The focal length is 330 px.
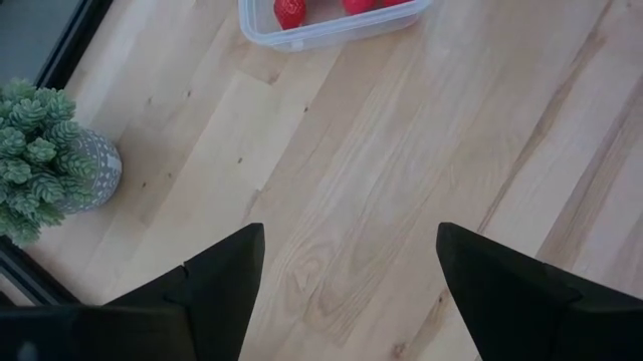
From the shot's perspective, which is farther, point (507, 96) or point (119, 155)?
point (119, 155)

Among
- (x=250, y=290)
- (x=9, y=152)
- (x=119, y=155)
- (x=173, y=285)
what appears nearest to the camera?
(x=173, y=285)

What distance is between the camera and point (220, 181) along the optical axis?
33.5 centimetres

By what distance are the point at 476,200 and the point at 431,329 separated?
0.116 meters

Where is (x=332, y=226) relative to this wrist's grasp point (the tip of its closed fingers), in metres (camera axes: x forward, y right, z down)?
(0.192, -0.003, 0.020)

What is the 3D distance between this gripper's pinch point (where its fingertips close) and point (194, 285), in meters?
0.058

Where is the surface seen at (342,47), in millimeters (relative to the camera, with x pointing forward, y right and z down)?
(322, 18, -135)

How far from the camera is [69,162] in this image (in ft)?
0.926

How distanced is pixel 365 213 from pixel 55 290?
35.6 cm

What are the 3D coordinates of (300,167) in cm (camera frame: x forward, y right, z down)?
(31.6, -2.2, -1.5)

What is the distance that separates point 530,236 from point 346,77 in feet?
0.703

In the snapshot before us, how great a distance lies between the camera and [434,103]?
11.56 inches

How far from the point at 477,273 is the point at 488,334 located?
0.048 feet

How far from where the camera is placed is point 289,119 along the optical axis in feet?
1.067

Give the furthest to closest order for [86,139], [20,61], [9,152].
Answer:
[20,61] → [86,139] → [9,152]

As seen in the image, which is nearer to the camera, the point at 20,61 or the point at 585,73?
the point at 585,73

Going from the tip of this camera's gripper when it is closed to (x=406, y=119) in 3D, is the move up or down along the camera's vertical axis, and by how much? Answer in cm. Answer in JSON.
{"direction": "up", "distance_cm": 7.8}

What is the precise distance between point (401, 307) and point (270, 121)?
0.703ft

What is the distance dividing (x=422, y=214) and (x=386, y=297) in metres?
0.079

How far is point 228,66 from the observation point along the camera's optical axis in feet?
1.148

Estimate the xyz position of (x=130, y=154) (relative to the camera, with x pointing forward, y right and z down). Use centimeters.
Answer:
(36.7, -22.0, -3.3)

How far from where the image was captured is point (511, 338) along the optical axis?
0.234 feet

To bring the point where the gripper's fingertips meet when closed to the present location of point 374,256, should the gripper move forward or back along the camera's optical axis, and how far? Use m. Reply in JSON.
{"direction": "forward", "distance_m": 0.180}

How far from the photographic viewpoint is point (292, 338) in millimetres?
298

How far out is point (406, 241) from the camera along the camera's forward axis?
285 mm

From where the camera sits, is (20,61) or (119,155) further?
(20,61)

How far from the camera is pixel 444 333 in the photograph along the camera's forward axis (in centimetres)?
26.8
